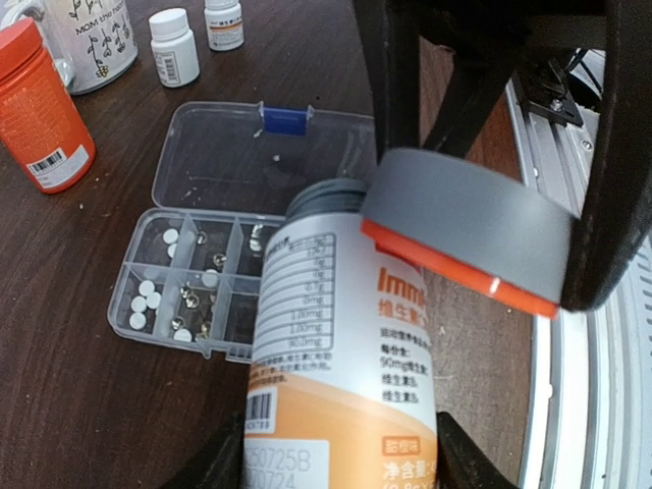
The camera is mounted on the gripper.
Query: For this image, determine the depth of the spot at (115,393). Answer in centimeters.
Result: Somewhere near 12.7 centimeters.
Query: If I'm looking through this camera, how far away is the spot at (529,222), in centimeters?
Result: The camera is 4.7 centimeters from the spot at (529,222).
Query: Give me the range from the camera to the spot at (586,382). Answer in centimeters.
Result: About 14.5 centimeters.
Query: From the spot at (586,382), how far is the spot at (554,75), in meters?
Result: Just about 0.292 meters.
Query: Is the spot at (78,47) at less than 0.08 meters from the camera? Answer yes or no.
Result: no
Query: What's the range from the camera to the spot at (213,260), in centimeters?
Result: 16.2 centimeters, roughly.
